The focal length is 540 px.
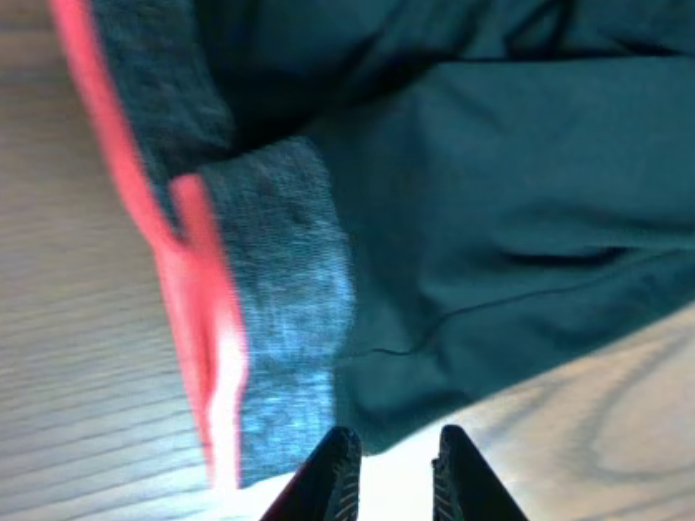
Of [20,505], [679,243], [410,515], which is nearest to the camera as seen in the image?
[20,505]

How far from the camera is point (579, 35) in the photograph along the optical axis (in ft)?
0.840

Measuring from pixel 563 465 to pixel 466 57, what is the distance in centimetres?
20.3

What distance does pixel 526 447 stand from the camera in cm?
25.5

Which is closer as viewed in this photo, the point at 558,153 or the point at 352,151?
the point at 352,151

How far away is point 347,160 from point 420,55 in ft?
0.204

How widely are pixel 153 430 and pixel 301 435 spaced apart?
0.196 feet

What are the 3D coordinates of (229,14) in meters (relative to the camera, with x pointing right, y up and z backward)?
(-0.048, 0.100, -0.223)

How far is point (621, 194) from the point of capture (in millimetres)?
260

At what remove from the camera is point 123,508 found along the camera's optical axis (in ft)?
0.718

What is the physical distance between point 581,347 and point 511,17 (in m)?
0.163

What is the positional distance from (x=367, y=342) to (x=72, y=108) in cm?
14.8

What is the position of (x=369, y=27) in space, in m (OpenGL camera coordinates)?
(0.010, 0.102, -0.236)

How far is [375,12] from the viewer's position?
9.31 inches

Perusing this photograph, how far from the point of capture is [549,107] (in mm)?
249

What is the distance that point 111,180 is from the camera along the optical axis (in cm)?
21.6

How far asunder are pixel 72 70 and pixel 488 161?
174 millimetres

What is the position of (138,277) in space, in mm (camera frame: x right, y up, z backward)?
(-82, -7, -219)

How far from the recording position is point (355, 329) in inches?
8.95

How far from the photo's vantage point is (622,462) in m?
0.267

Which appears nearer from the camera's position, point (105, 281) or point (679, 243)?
point (105, 281)

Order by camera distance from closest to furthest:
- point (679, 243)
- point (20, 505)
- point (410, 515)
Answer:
point (20, 505) < point (410, 515) < point (679, 243)

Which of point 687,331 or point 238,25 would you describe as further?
point 687,331
